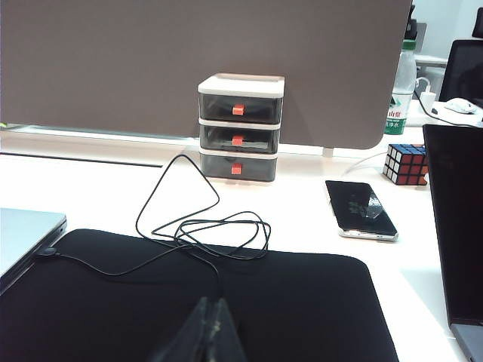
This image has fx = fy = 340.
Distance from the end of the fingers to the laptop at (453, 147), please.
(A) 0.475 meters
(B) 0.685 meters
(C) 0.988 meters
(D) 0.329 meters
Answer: (D)
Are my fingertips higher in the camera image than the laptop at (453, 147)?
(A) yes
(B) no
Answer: (B)
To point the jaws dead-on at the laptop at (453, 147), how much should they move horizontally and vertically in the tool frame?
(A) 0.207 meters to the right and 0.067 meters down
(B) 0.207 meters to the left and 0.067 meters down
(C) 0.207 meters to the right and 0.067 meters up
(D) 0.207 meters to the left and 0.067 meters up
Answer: (A)
